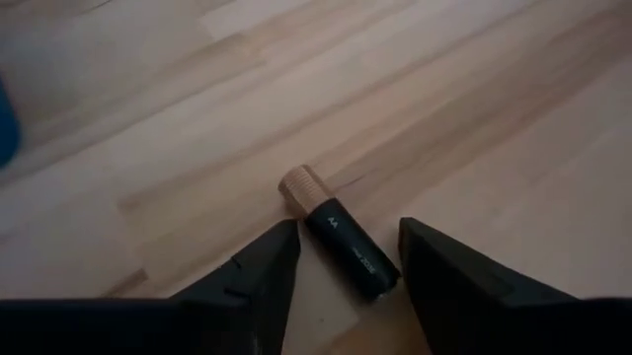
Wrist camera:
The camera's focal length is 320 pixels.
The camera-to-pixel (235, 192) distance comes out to 110mm.
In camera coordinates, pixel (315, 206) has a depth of 98mm.
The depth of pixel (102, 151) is 118mm.
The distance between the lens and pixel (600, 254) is 98mm.
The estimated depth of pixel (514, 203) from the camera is 107mm.
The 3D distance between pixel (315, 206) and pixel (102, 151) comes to 84mm.
